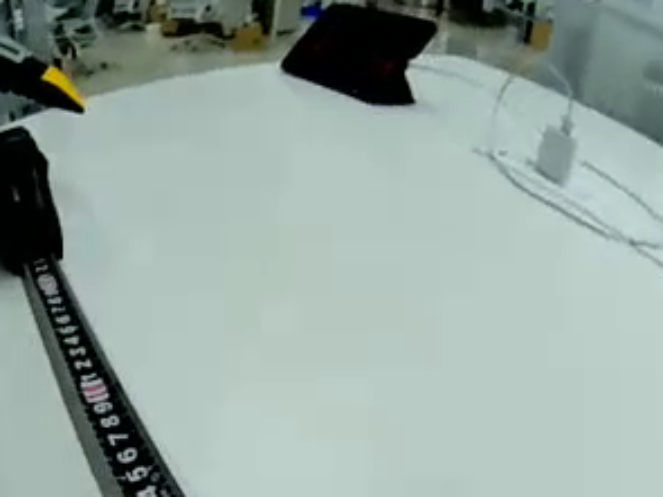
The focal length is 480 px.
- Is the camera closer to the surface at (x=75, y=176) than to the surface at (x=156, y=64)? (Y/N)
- Y
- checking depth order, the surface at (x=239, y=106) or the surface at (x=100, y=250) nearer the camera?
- The surface at (x=100, y=250)
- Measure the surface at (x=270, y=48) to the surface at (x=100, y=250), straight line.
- 4316 mm
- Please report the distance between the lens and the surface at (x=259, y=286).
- 272 mm
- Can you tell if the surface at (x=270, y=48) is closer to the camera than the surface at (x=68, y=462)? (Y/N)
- N
